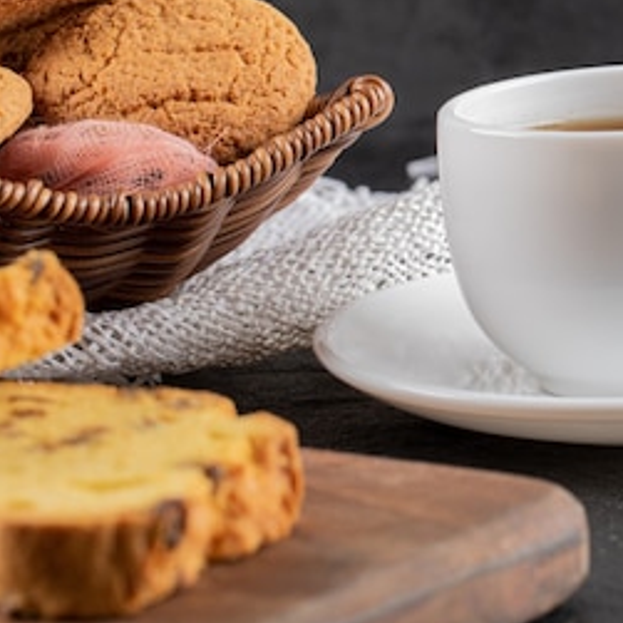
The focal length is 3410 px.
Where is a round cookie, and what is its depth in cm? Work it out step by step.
Location: (177, 68)
Opposite edges: (28, 58), (313, 75)
Size in pixels = √((313 − 28)² + (75 − 58)²) = 286 px
Real size ≈ 7.2 cm
Distance from the camera = focal length × real size / size in pixels = 3410 × 7.2 / 286 = 85.8 cm
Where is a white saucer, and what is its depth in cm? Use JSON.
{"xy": [510, 403], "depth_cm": 71.1}
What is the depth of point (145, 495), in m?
0.627
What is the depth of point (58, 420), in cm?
67.2
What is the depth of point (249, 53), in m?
0.871
